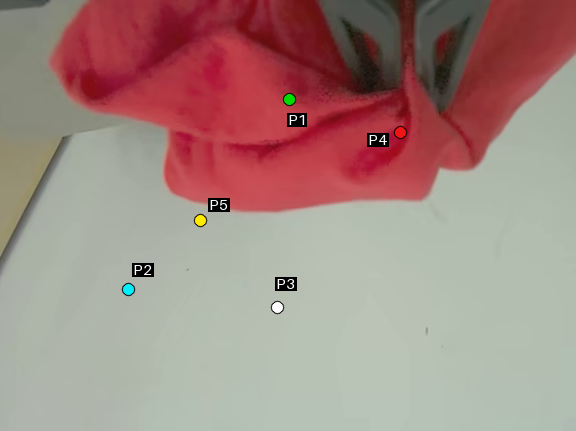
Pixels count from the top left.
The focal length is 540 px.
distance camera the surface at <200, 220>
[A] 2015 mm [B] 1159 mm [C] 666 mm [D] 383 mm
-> B
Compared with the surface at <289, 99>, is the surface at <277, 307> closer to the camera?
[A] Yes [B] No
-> B
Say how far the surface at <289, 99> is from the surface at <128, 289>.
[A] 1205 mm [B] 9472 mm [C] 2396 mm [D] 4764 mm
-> A
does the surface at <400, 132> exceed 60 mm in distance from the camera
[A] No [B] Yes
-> B
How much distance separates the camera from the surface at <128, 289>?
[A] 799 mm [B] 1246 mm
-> B
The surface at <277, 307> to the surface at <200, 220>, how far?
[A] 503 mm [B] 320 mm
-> B
